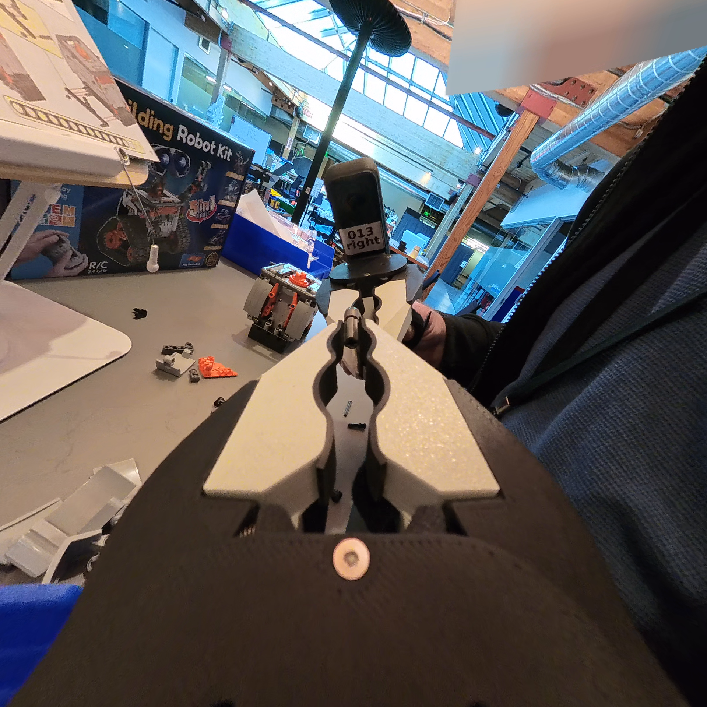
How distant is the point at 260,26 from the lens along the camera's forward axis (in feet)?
16.375

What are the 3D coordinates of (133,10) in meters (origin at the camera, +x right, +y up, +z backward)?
(-3.667, 5.701, -4.936)

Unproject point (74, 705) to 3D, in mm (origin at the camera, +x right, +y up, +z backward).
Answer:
(-34, -43, -36)

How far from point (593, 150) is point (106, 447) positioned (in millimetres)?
5025

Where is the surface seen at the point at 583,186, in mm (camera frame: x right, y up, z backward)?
(3025, 2196, -3909)

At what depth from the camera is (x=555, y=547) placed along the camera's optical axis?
0.054 meters

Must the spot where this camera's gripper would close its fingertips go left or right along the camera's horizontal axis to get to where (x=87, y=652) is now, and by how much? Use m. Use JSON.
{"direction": "left", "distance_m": 0.039}

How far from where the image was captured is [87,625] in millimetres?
45

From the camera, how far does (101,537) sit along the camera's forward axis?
16.8cm

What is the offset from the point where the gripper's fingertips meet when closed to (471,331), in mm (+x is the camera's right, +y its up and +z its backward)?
(146, 12, -216)

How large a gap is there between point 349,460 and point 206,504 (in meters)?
0.283

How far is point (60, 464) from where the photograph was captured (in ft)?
0.663

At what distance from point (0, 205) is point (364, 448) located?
0.435 m

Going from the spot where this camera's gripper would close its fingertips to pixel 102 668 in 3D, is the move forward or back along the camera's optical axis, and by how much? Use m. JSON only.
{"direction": "back", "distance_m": 0.113}

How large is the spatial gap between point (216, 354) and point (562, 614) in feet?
1.276

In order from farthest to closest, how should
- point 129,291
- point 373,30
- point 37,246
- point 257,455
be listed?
point 373,30
point 129,291
point 37,246
point 257,455

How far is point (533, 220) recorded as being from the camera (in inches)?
196.37

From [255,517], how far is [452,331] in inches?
12.85

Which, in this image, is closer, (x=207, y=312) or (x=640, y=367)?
(x=640, y=367)

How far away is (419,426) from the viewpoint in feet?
0.258

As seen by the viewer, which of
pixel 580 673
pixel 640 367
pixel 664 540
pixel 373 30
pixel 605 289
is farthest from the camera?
pixel 373 30

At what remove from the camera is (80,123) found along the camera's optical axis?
22.4 centimetres

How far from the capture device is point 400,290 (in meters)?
0.233

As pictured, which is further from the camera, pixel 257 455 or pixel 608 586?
pixel 257 455

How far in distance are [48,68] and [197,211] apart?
10.51 inches

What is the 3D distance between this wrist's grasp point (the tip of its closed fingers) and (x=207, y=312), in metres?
0.371

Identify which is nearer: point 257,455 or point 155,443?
point 257,455
